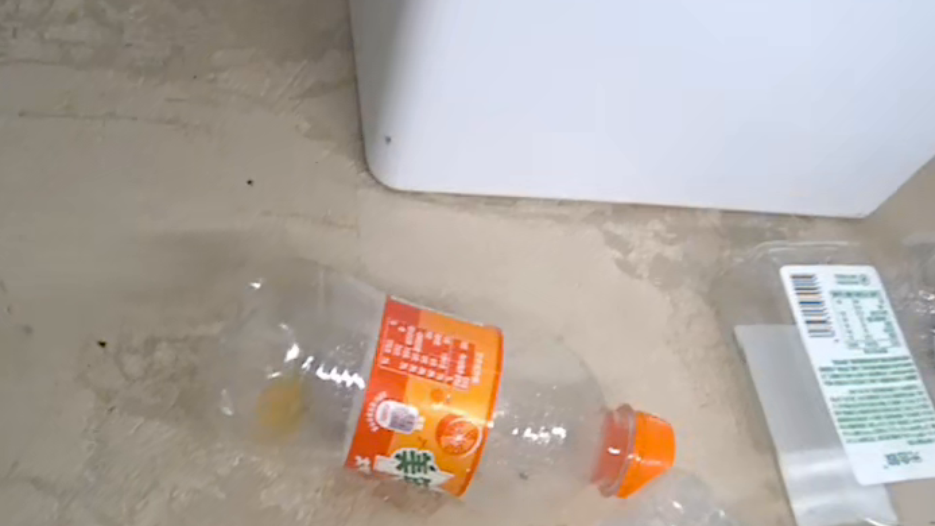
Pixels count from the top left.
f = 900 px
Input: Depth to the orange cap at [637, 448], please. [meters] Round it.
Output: Roughly 0.32 meters from the viewpoint.
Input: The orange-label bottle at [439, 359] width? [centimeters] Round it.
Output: I'd say 4 centimeters.
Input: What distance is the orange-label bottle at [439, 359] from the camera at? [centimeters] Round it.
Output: It's about 29 centimeters away.
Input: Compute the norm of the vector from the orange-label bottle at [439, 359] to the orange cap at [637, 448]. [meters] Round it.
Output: It comes to 0.08 meters.
